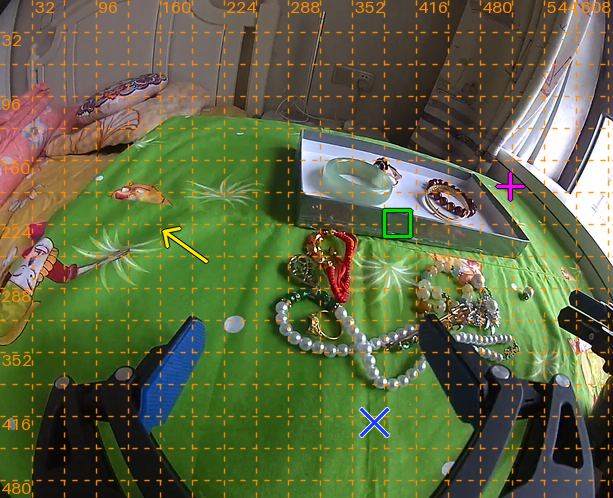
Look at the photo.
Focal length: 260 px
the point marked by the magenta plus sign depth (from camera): 21 in
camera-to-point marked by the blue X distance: 4 in
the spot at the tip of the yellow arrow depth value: 7 in
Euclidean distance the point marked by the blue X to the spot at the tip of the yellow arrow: 8 in
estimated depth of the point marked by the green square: 8 in
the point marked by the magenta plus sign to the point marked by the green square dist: 23 in
